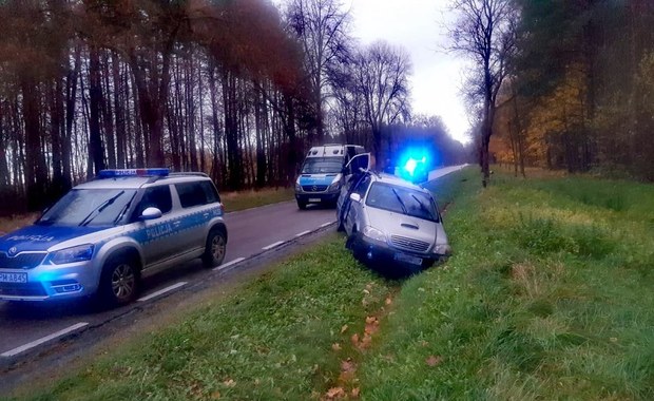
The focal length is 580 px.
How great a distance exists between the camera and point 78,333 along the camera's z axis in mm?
7055

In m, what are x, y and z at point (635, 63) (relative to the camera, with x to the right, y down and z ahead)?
(13.67, -6.05, 25.75)

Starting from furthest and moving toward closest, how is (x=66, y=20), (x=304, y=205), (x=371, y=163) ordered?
(x=371, y=163), (x=304, y=205), (x=66, y=20)

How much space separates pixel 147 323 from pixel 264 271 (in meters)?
3.10

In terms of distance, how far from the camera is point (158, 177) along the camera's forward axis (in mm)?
9891

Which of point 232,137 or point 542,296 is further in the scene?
point 232,137

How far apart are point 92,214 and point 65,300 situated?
59.8 inches

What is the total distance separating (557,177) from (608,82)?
8595 millimetres

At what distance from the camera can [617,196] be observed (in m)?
21.3

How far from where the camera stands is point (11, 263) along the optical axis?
24.8ft

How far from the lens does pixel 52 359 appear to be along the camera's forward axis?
6.19m

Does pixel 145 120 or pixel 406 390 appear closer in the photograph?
pixel 406 390

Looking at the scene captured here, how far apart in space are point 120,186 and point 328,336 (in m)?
4.62

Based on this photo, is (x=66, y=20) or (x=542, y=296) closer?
(x=542, y=296)

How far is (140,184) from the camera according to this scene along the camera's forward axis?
30.9 ft

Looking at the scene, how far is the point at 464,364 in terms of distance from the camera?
5.32 metres

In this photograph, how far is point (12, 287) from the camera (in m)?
7.53

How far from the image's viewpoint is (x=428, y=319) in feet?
22.0

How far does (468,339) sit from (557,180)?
86.1 ft

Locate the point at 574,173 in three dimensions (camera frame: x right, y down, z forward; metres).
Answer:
(16.38, -1.78, 38.50)

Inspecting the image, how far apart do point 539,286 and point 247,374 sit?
3.88m

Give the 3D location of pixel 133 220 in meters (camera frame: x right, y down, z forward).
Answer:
(-2.92, 0.29, 8.78)

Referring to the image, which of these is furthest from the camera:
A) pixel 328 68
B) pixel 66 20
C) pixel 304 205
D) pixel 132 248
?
pixel 328 68
